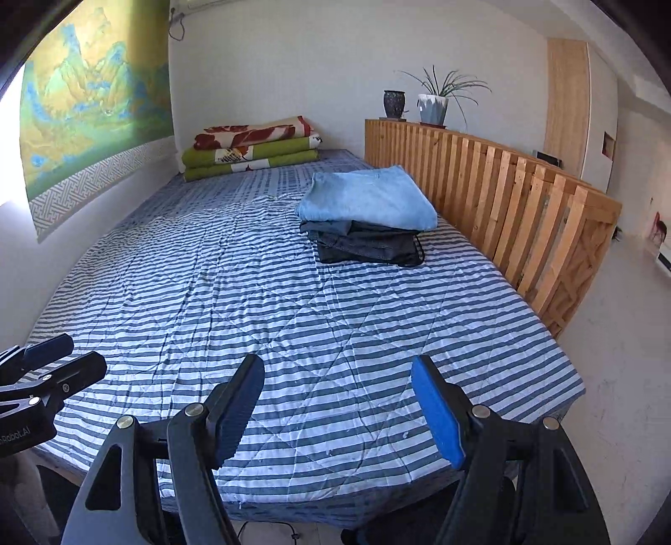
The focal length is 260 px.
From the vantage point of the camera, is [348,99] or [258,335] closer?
[258,335]

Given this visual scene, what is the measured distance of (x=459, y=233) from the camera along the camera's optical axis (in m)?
0.633

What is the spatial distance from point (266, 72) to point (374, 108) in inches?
36.27

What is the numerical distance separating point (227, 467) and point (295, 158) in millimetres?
1596

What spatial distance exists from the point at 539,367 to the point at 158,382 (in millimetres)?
591

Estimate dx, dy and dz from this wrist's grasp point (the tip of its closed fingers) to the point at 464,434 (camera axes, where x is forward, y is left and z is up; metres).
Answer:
(-0.061, -0.043, -0.014)

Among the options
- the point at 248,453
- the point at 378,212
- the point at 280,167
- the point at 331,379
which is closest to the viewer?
the point at 248,453

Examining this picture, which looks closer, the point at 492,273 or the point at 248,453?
the point at 248,453

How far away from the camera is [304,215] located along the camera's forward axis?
0.495m

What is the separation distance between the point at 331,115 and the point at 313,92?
0.813 feet

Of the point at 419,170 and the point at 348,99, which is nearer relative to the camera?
the point at 419,170

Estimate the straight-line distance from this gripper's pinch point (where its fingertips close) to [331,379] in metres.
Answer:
0.207

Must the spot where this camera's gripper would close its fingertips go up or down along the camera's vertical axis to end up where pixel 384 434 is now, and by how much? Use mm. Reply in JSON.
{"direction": "down", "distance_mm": 132}

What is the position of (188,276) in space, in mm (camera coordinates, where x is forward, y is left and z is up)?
(525, 339, 22)

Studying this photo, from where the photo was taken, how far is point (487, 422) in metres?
0.070

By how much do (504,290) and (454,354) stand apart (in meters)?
0.222

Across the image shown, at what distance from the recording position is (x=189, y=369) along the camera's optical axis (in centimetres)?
32.5

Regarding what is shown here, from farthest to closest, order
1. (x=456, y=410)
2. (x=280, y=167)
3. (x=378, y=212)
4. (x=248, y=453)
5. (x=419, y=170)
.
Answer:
(x=280, y=167) → (x=419, y=170) → (x=378, y=212) → (x=248, y=453) → (x=456, y=410)

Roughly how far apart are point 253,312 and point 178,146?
75.45 inches

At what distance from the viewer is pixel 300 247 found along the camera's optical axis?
0.589m

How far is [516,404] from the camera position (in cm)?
25.8

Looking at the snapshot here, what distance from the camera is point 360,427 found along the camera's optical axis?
0.858ft

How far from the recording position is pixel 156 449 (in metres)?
0.060

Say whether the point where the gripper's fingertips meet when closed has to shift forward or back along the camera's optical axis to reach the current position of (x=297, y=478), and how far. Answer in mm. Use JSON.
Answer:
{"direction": "forward", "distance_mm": 82}

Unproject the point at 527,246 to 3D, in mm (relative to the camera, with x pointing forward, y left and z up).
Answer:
(425, -403, 81)

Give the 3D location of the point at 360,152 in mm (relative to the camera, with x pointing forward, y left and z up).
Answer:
(1946, -204, 1112)

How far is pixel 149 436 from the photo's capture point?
62mm
